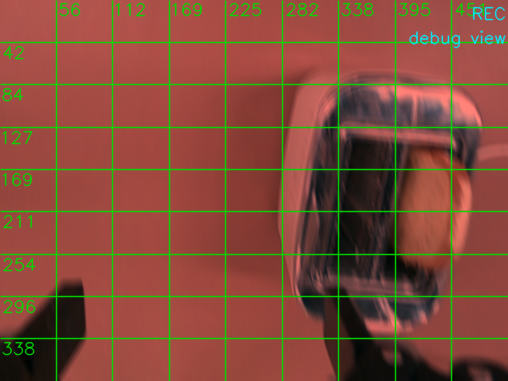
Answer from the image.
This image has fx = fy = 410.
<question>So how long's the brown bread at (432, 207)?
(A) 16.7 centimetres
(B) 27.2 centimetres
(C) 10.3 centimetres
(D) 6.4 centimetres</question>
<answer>(C)</answer>
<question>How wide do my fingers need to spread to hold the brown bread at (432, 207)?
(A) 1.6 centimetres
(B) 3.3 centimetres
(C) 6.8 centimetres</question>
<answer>(C)</answer>
